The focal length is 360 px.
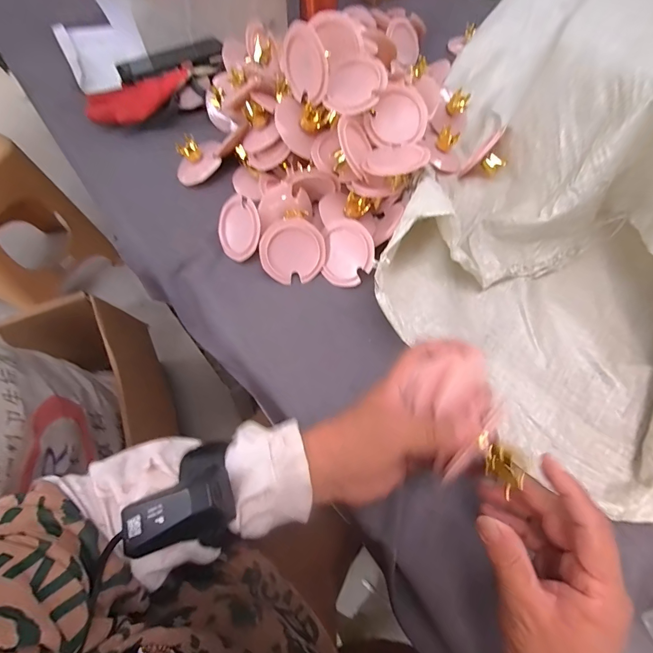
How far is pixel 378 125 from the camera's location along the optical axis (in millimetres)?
449

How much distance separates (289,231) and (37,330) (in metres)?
0.714

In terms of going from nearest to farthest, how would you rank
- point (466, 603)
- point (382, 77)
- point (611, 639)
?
point (611, 639) < point (466, 603) < point (382, 77)

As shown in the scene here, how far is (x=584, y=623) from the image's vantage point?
199 millimetres

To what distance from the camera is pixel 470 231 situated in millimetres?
478

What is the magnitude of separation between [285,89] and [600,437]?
52.9cm

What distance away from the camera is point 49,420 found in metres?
0.508

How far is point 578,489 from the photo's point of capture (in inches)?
8.60

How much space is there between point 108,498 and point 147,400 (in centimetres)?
85.8

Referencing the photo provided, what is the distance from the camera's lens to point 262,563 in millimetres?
411

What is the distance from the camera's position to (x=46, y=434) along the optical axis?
0.497 metres

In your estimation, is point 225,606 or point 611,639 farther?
point 225,606

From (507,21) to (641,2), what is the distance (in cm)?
16.8

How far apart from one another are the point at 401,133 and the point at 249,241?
23.1 centimetres

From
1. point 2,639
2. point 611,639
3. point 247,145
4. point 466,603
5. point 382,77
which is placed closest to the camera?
point 2,639

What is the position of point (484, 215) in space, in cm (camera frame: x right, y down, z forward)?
(20.9, -14.8, 48.2)

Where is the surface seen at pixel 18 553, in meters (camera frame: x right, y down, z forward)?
(-0.173, 0.127, 0.204)

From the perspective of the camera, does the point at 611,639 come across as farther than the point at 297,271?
No

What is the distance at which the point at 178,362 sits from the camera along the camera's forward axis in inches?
40.65

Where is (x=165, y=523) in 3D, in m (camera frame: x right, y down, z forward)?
(-0.096, 0.117, 0.216)

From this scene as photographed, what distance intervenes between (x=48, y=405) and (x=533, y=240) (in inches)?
26.91

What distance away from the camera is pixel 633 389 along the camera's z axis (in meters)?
0.383
